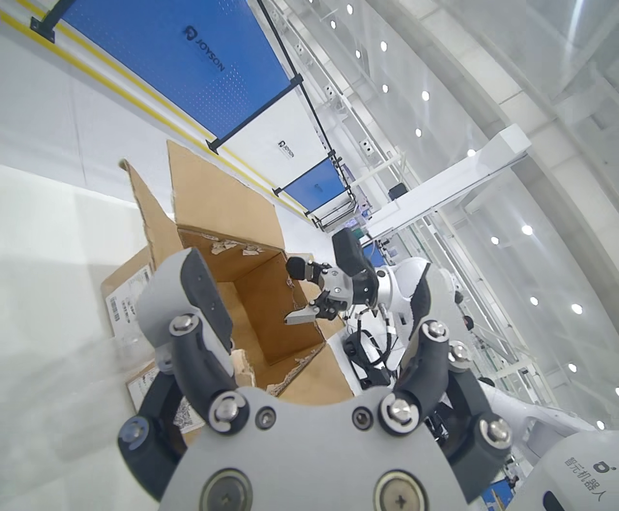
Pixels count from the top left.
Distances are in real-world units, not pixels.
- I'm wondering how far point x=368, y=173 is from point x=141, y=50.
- 5.654 metres
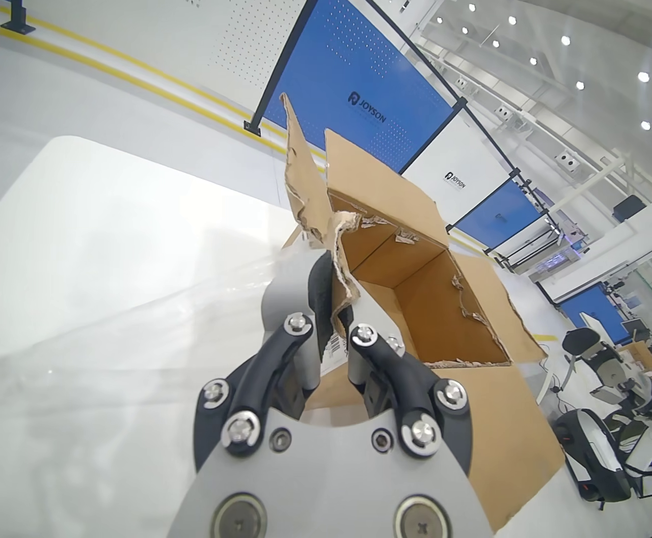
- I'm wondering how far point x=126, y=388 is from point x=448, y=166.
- 3.039 metres
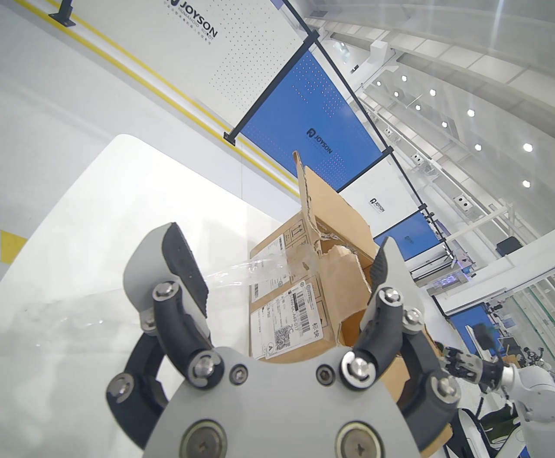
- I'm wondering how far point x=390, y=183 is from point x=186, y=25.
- 2.677 metres
